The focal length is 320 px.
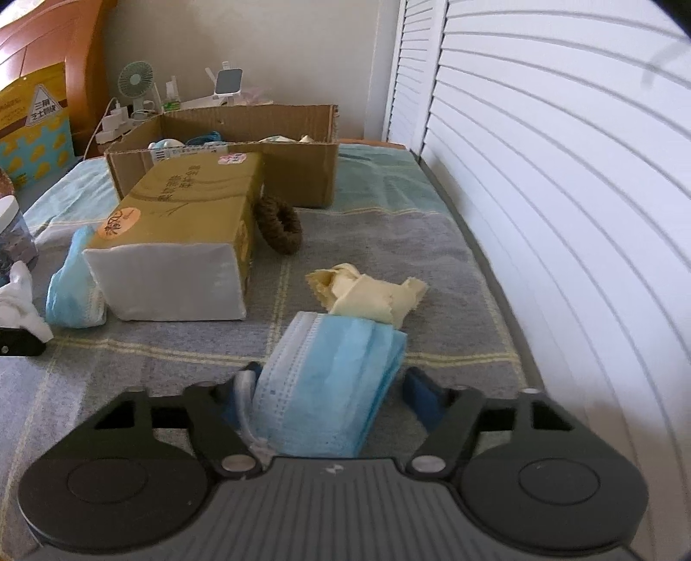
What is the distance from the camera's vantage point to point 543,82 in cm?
15.4

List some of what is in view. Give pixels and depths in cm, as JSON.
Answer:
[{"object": "blue mask", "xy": [328, 380], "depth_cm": 13.0}]

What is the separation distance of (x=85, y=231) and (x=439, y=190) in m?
0.37

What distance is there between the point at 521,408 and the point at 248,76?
3.341 feet

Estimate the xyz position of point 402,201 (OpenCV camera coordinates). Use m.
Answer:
(0.066, -0.092, 0.296)

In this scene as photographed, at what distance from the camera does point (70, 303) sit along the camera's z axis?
0.515ft

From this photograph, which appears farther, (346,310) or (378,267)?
(378,267)

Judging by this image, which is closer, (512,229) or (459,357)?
(459,357)

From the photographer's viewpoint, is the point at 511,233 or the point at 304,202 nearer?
the point at 511,233

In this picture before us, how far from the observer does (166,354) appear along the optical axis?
16.8 centimetres

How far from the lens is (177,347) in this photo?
0.563ft

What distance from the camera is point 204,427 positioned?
0.07 m

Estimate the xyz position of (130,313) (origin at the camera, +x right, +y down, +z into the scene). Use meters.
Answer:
(-0.128, 0.010, 0.175)

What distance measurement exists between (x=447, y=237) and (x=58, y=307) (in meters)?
0.30

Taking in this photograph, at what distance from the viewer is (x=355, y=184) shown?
0.32m

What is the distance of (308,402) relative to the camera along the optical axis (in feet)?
0.40

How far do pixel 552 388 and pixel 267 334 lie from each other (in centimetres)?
18.4

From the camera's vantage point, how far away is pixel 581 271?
14.8 centimetres
